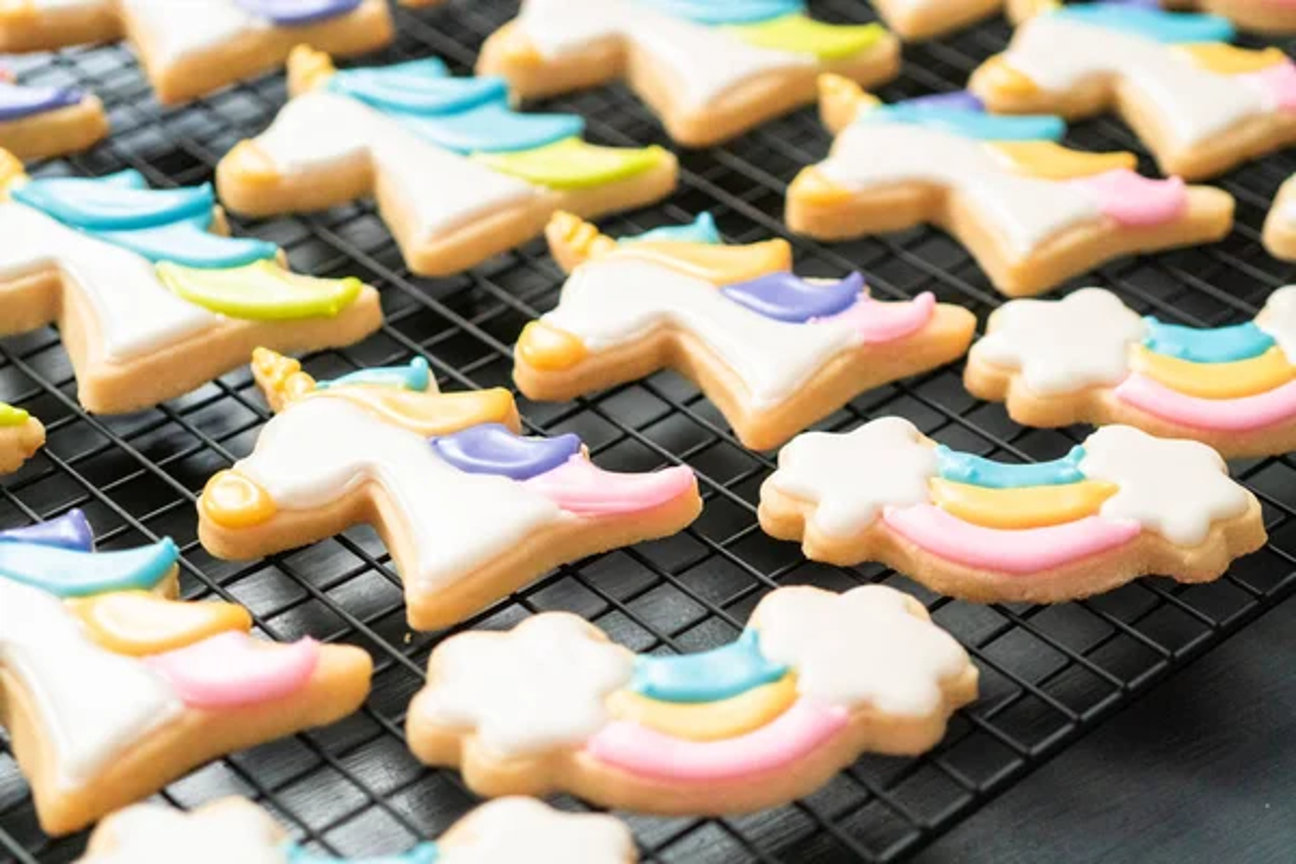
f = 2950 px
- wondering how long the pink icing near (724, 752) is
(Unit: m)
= 0.042
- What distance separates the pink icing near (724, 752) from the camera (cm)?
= 47.1
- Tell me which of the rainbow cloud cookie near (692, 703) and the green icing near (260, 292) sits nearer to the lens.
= rainbow cloud cookie
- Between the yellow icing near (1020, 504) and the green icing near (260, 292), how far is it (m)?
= 0.153
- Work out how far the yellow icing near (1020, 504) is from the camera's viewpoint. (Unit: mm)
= 517
